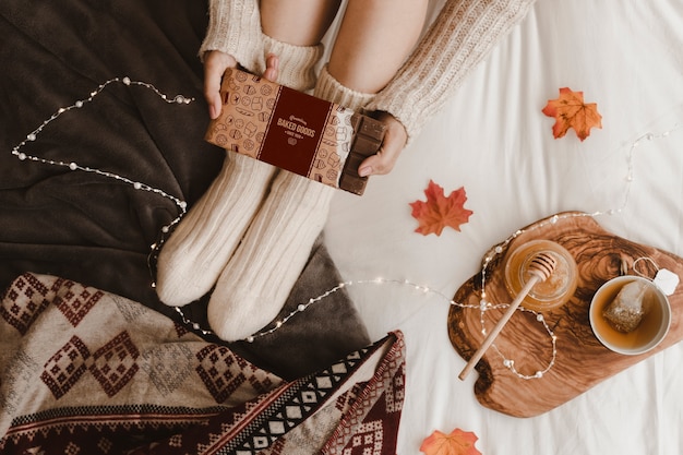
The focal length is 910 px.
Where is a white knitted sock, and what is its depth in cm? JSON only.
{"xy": [276, 242], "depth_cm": 100.1}
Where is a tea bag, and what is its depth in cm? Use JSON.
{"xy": [627, 307], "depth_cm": 94.5}
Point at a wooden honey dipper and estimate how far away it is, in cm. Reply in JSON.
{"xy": [537, 276], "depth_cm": 93.9}
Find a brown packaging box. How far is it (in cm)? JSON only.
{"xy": [295, 130], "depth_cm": 89.9}
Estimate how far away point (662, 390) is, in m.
0.987
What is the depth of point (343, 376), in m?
0.962
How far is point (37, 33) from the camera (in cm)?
103.5
